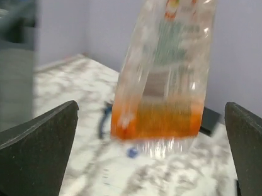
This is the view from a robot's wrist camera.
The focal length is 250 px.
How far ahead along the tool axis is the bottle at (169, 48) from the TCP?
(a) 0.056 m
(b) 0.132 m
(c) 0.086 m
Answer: (a) 0.056 m
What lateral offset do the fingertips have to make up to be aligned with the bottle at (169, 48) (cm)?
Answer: 1.3 cm to the right
